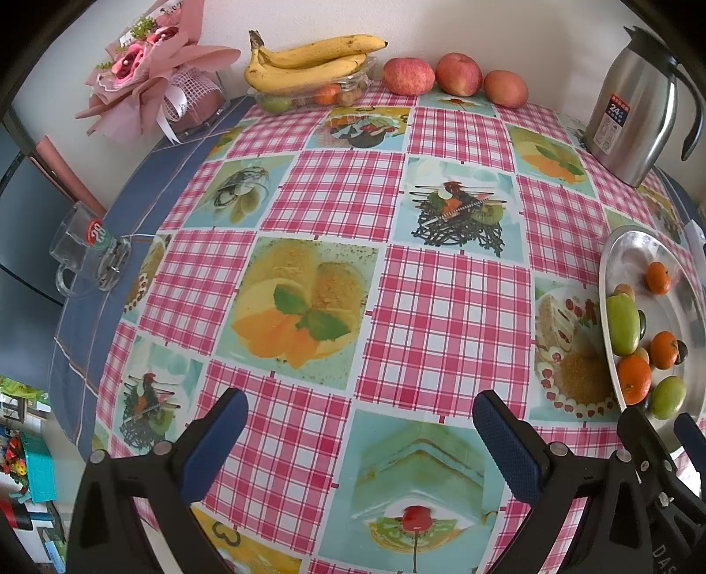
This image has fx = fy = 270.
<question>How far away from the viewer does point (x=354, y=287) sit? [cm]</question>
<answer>The camera sees point (x=354, y=287) at a depth of 20.5cm.</answer>
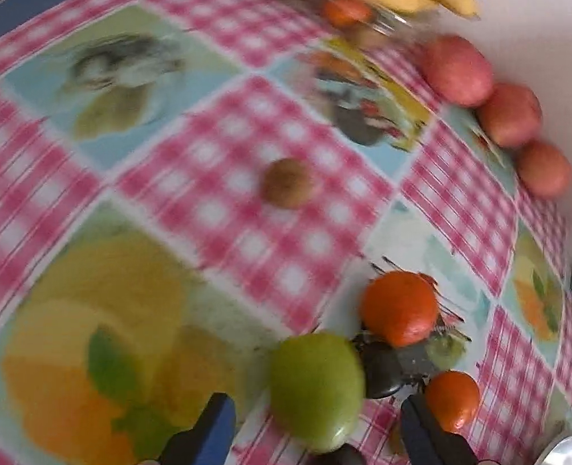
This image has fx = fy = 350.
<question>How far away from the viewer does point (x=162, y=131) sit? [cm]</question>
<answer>The camera sees point (x=162, y=131) at a depth of 17.5cm.</answer>
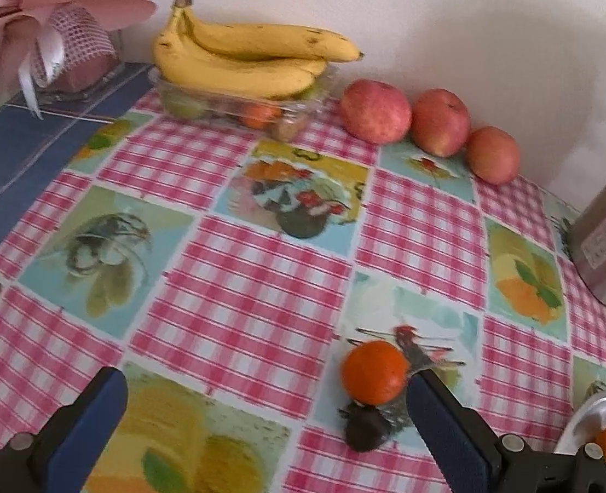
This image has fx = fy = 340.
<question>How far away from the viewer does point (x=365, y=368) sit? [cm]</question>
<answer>The camera sees point (x=365, y=368) at a depth of 18.0cm.</answer>
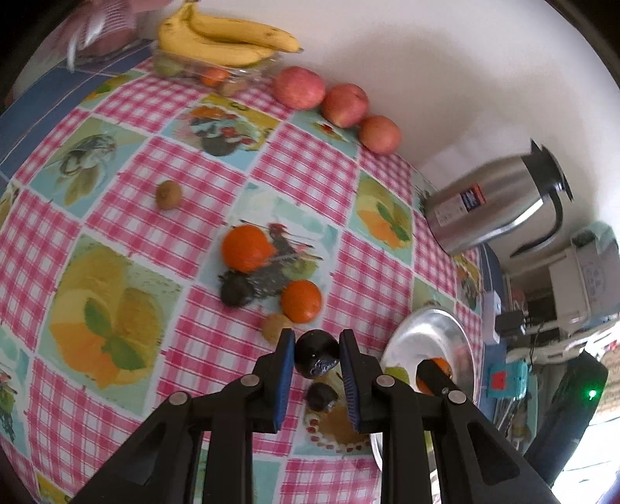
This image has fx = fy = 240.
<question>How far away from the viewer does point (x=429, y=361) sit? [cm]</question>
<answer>The camera sees point (x=429, y=361) at a depth of 17.1cm.</answer>
